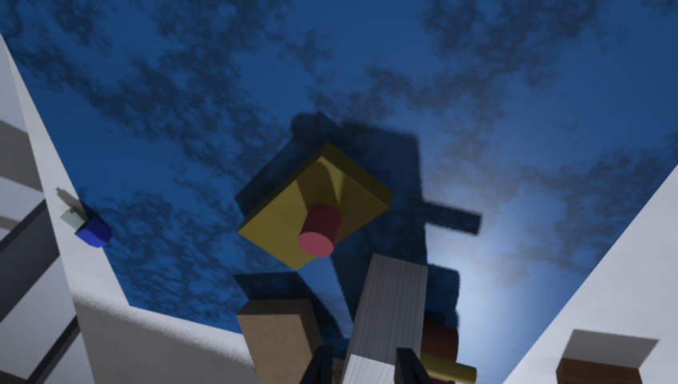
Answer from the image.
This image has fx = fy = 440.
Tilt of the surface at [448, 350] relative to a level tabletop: 66°
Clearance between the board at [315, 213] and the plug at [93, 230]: 11.9 centimeters
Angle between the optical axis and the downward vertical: 44°
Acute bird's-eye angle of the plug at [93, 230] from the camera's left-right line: 54°
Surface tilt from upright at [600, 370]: 0°
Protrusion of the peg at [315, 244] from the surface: 2.2 centimeters
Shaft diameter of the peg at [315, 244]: 2.0 centimeters
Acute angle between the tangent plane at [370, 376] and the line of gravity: 90°
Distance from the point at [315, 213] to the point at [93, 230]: 18.6 centimeters
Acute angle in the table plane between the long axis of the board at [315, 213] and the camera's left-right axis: 51°
